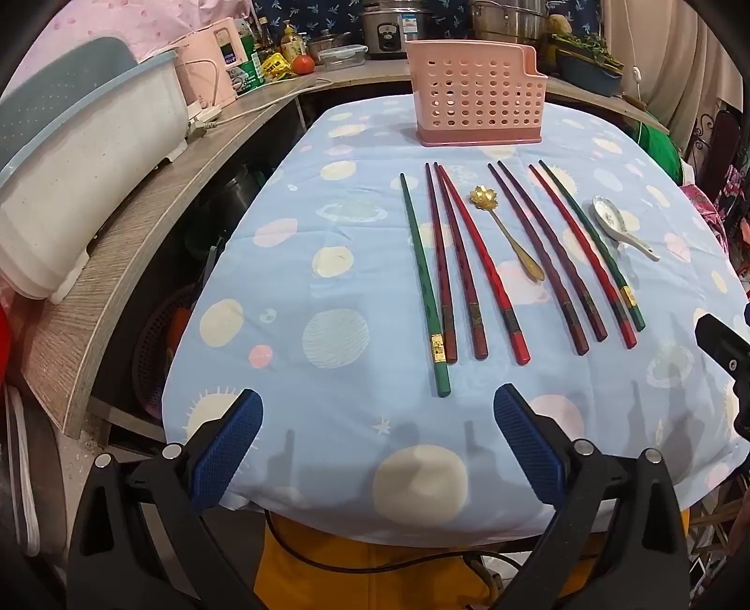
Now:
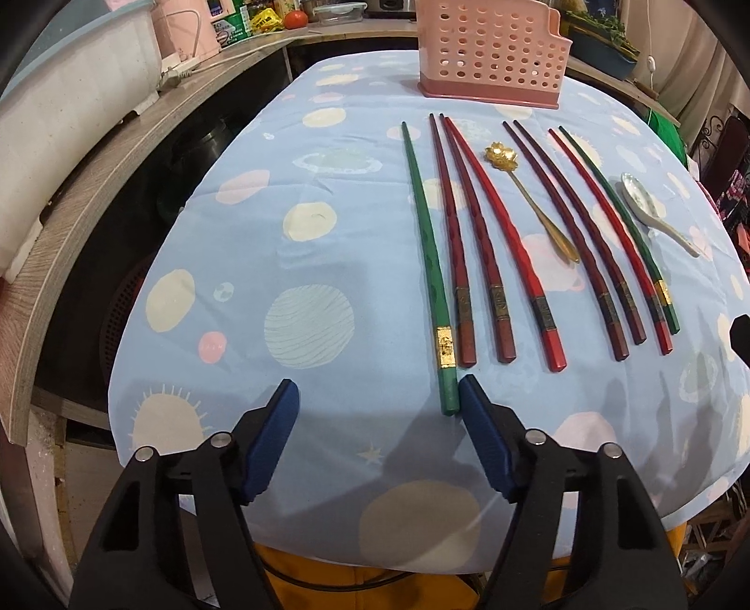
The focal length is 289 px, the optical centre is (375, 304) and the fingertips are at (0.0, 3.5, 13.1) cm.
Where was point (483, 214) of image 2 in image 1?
[465, 249]
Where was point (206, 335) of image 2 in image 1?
[255, 347]
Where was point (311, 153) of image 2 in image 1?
[330, 204]
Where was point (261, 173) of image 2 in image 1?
[290, 221]
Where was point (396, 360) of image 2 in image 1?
[400, 358]
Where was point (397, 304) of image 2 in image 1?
[401, 320]
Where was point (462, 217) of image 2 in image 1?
[449, 252]
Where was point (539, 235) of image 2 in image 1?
[512, 261]
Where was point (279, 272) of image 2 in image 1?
[311, 300]
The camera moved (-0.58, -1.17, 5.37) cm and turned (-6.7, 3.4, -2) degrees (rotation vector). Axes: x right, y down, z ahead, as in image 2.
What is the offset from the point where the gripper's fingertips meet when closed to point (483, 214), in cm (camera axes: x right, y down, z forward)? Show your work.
Same point in image 1: (465, 249)
Lens distortion: too large to triangulate
Depth by eye ≈ 16.8 cm
Right of the camera ≈ 6.8 cm
Down from the camera ≈ -5.7 cm
Offset = (right, down, depth) - fingertips = (6.8, -5.7, 16.8) - (0.0, 3.5, 13.1) = (6.8, -9.2, 3.7) cm
Would closing now pinch that exact spot? no
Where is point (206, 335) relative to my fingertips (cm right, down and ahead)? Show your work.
Same point in image 1: (255, 347)
Lens distortion: too large to triangulate
Depth by eye ≈ 14.3 cm
Right of the camera ≈ -9.6 cm
Down from the camera ≈ 1.8 cm
Offset = (right, down, depth) - fingertips = (-9.6, 1.8, 14.3) - (0.0, 3.5, 13.1) = (-9.6, -1.7, 1.2) cm
Would closing now pinch that exact spot? no
